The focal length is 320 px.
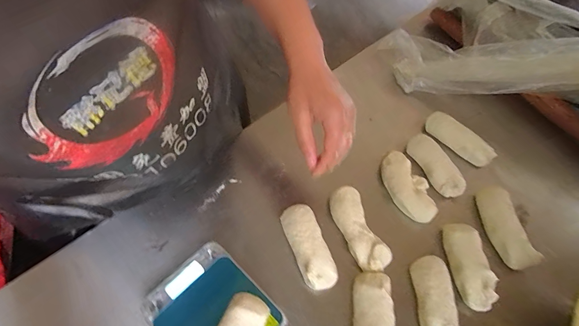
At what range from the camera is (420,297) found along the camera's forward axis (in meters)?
0.38

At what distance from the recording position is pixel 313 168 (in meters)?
0.35

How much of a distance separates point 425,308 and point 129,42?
0.39 meters

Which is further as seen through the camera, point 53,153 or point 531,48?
point 531,48

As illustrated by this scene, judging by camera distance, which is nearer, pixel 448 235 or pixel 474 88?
pixel 448 235

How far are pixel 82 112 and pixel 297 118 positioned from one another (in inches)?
7.85

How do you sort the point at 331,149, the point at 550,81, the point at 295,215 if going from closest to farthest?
1. the point at 331,149
2. the point at 295,215
3. the point at 550,81

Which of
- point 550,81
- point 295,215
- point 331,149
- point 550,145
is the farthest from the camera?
point 550,145

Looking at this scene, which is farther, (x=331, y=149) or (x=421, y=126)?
(x=421, y=126)

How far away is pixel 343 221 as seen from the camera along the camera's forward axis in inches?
16.50

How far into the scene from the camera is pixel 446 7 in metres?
0.64

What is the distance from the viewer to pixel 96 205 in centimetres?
34.1

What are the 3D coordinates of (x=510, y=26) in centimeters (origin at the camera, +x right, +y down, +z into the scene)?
(39.2, -24.1, 56.5)

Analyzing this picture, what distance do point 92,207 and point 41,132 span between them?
0.19m

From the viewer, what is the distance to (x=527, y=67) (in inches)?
19.80

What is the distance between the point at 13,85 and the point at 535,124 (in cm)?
70.5

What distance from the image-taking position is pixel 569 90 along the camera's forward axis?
51.0cm

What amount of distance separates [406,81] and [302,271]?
0.38m

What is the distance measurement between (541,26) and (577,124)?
0.18 meters

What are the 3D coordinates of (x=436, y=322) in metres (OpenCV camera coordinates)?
(0.163, 0.177, 0.355)

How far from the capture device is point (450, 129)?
0.51 m

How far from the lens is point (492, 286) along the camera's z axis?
379mm

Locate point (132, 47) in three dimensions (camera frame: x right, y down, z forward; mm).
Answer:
(-98, -72, 200)
